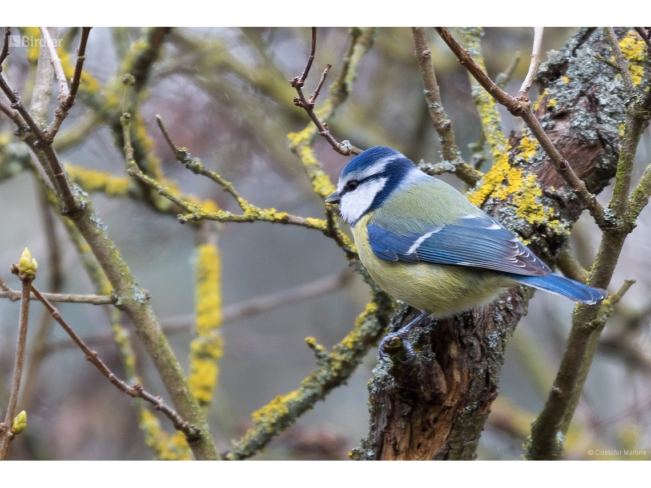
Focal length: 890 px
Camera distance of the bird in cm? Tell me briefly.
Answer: 37.4 centimeters.
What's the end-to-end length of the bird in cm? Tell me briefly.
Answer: My estimate is 11.8 centimeters.
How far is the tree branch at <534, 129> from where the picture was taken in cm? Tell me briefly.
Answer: The tree branch at <534, 129> sits about 31.0 centimeters away.
